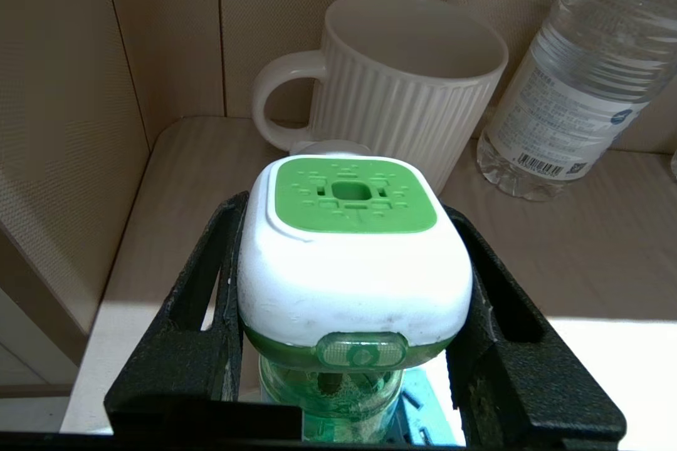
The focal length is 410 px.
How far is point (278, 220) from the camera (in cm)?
8.2
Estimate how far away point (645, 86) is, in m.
0.209
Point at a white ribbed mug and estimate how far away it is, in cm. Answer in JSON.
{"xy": [398, 98], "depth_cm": 19.3}
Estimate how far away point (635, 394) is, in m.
0.198
